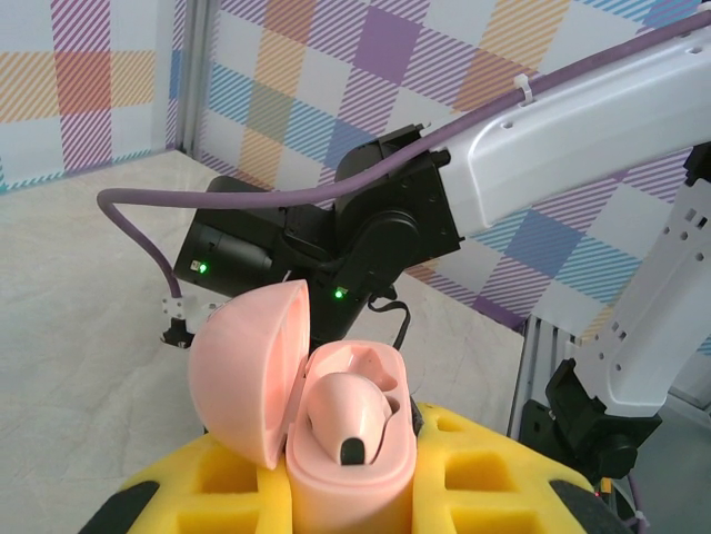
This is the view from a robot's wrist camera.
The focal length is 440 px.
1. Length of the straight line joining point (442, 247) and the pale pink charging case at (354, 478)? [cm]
20.5 centimeters
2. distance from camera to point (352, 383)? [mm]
67 millimeters
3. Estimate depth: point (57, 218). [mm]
569 millimeters
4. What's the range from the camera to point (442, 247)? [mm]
252 millimeters
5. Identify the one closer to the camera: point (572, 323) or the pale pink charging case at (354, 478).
The pale pink charging case at (354, 478)
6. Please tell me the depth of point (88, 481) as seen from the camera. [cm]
33.6 centimeters
